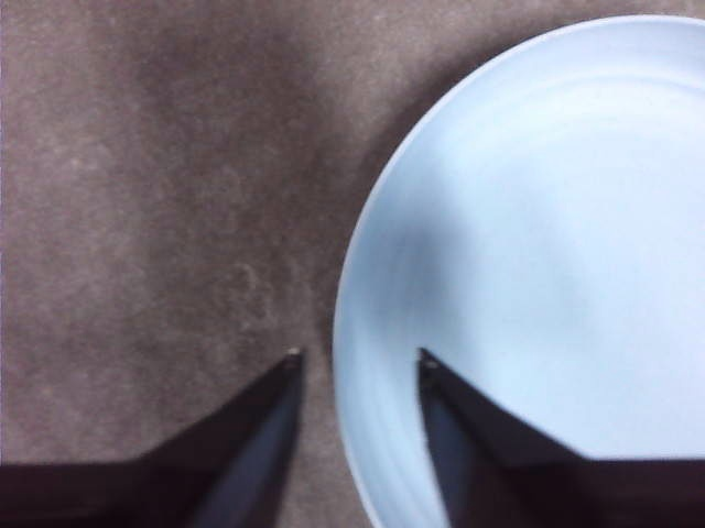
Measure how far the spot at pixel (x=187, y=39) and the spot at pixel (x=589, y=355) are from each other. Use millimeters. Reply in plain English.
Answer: My estimate is 177 millimeters.
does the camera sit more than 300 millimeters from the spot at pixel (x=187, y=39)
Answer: No
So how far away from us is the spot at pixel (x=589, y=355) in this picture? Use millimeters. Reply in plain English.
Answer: That's 172 millimeters.
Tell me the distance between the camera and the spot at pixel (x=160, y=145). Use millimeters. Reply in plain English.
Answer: That's 172 millimeters.
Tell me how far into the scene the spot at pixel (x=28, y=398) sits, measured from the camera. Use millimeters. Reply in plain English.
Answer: 162 millimeters, roughly.
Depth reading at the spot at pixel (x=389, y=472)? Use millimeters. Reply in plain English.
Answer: It's roughly 154 millimeters from the lens.
